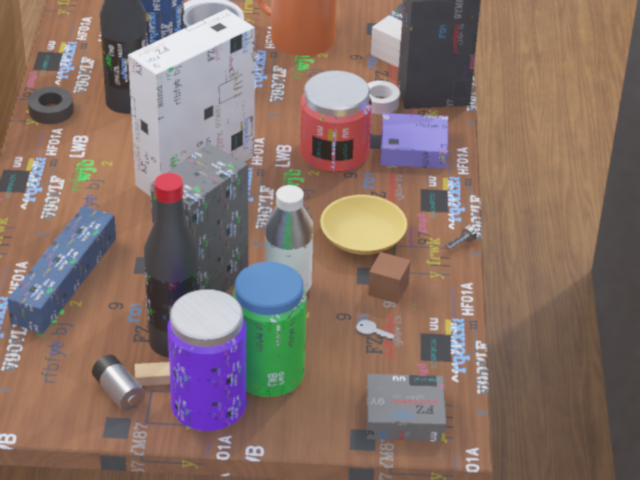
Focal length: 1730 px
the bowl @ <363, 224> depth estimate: 2.13 m
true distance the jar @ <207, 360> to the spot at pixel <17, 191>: 0.50 m
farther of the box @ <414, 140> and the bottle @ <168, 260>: The box
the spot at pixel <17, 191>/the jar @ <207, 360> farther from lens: The spot at pixel <17, 191>
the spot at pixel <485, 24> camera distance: 3.83 m
